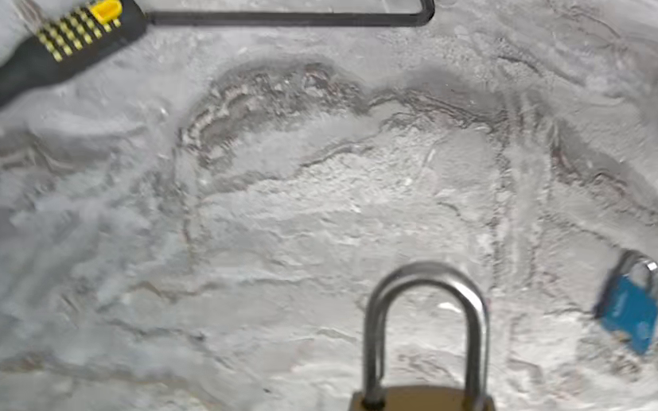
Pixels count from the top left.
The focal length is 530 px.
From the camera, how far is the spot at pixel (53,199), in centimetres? 30.3 cm from the camera.
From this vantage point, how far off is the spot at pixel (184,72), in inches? It's about 13.3 in away.
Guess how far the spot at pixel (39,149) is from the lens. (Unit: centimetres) Roughly 31.0 cm from the viewpoint.
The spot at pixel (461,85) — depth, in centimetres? 37.6 cm or so.
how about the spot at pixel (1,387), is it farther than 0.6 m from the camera No
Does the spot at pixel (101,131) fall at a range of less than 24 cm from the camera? No
